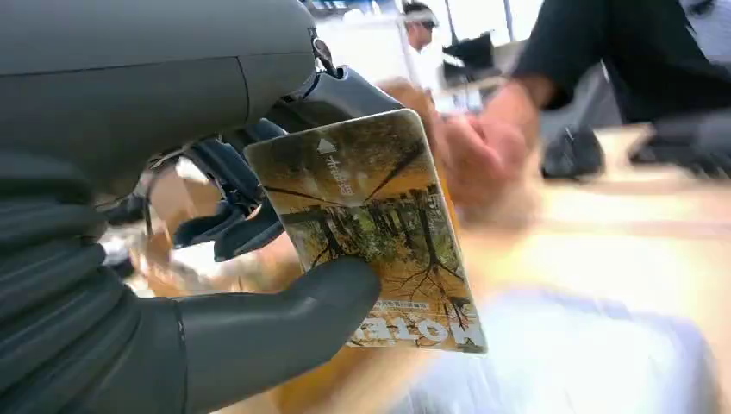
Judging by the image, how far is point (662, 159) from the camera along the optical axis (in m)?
0.337

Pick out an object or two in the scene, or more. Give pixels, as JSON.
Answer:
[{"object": "card", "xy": [371, 224]}, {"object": "sensor", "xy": [561, 363]}]

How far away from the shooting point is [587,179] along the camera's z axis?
1.177 feet
